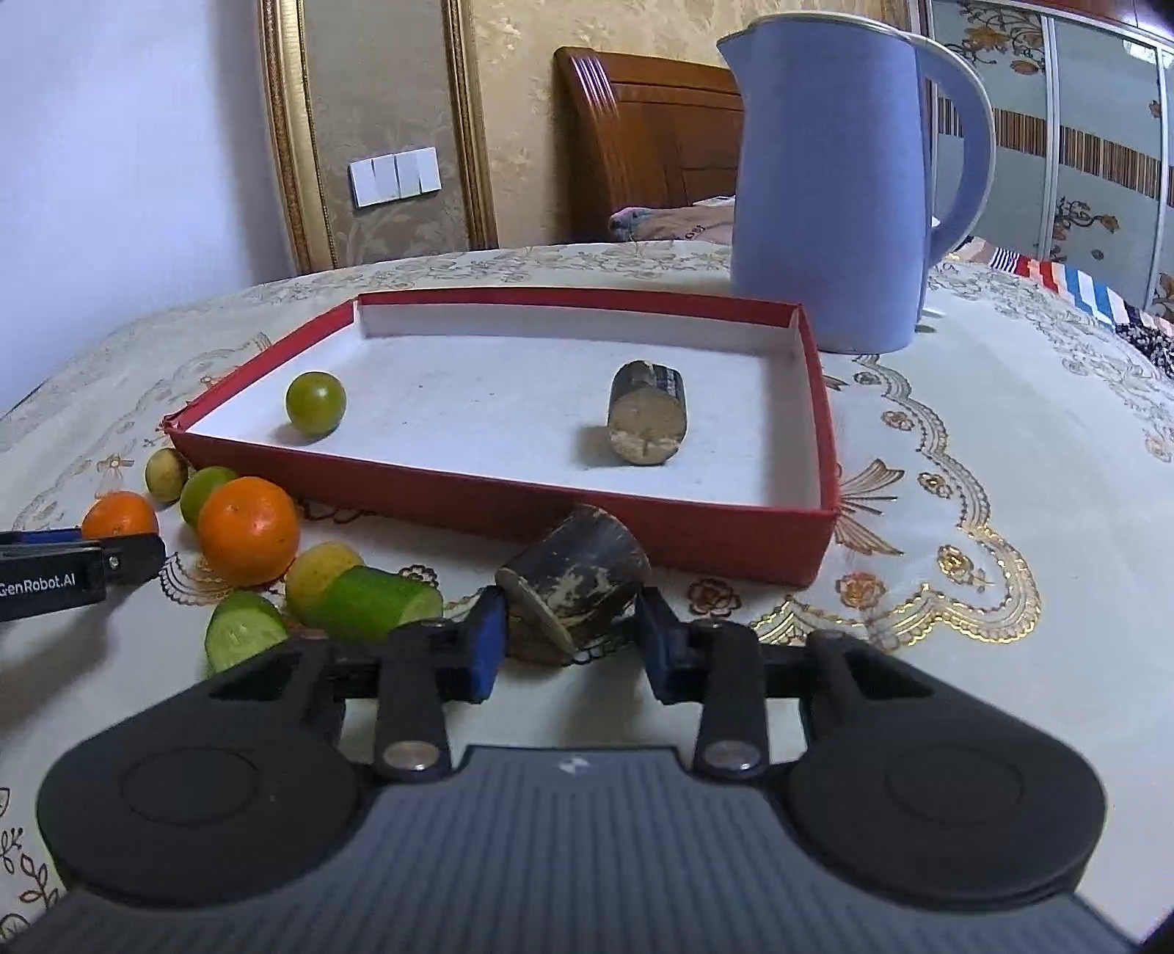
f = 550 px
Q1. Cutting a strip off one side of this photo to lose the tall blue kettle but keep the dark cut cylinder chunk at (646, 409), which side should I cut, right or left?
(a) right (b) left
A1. a

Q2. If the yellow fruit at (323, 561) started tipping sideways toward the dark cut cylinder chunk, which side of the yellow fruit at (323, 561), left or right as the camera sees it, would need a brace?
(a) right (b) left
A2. a

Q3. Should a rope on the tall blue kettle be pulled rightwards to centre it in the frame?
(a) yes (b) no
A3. b

